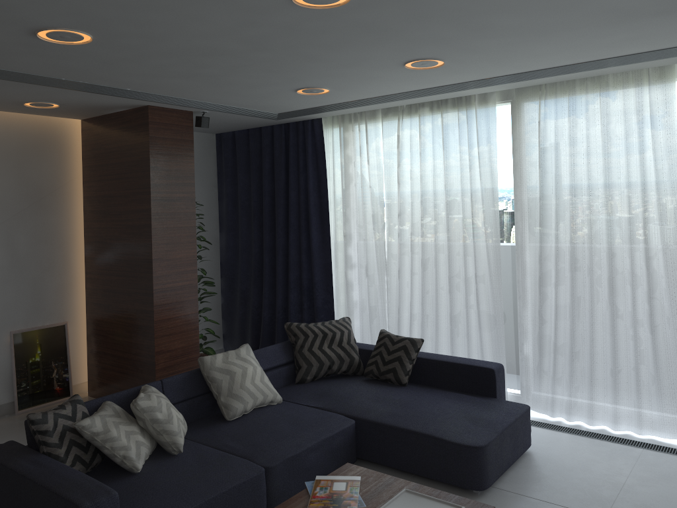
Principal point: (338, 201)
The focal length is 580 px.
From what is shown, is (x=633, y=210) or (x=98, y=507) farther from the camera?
(x=633, y=210)

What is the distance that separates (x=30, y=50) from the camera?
312cm

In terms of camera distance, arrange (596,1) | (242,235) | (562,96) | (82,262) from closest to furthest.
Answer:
(596,1)
(562,96)
(82,262)
(242,235)

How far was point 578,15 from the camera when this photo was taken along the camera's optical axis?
2.81 metres

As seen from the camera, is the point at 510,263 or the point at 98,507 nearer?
the point at 98,507

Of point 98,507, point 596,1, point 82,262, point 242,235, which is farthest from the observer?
point 242,235

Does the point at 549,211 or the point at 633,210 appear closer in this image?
the point at 633,210

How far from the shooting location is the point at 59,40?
2.94 metres

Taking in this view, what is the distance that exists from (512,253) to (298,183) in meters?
2.26

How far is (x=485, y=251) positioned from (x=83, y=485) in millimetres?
3392

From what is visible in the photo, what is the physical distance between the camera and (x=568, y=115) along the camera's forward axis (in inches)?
172

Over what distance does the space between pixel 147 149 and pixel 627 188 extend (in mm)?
3685

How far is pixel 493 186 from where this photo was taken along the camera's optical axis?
4767mm

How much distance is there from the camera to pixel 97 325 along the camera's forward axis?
17.3 ft

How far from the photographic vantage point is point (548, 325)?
4.48 m

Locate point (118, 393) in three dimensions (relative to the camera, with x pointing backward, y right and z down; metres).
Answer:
(-3.45, -1.30, 1.13)

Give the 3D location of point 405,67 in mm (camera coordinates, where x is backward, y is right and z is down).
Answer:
(-3765, 433, -864)

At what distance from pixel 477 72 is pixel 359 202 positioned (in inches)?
78.9

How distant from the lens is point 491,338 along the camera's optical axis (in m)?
4.82

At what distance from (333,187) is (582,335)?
2.60 metres

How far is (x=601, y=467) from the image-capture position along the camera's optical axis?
3635 mm

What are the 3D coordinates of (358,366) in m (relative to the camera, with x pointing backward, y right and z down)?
(-4.67, 0.16, 1.32)

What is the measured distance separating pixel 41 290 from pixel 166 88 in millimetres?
2369
